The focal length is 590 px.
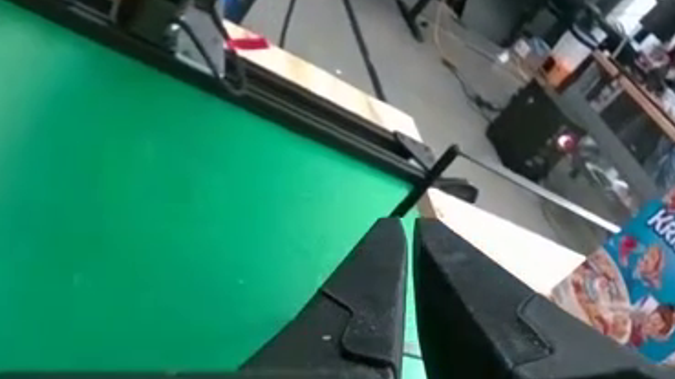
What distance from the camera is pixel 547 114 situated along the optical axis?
349.7cm

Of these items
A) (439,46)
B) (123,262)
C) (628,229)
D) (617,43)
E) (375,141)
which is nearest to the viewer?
(628,229)

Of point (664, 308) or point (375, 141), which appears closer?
point (664, 308)

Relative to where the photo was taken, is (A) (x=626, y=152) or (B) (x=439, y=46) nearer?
(A) (x=626, y=152)

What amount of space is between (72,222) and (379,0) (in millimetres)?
4577

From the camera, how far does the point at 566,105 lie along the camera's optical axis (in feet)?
11.604

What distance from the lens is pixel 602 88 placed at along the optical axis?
3.753m

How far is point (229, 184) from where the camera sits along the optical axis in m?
0.506

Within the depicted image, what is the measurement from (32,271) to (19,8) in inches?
10.73

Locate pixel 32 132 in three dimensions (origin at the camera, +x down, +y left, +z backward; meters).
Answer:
(-0.040, 0.210, -0.416)

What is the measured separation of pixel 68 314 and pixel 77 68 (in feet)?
0.778

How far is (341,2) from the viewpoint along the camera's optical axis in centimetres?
403.1

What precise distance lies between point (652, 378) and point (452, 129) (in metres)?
3.569

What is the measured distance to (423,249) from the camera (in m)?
0.092

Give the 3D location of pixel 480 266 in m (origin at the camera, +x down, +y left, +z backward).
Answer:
(0.011, -0.020, -0.083)

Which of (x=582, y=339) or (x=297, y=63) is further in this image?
(x=297, y=63)

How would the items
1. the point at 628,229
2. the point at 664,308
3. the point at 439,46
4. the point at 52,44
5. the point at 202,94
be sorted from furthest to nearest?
the point at 439,46 → the point at 202,94 → the point at 52,44 → the point at 628,229 → the point at 664,308

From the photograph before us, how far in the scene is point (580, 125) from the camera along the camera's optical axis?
134.78 inches

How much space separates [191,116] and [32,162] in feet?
0.540

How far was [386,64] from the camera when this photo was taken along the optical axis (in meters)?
3.638

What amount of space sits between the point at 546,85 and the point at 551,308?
381.3 centimetres

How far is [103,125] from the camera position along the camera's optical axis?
46.5cm

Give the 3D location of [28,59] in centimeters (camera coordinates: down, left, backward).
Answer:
(-10.2, 24.0, -46.6)
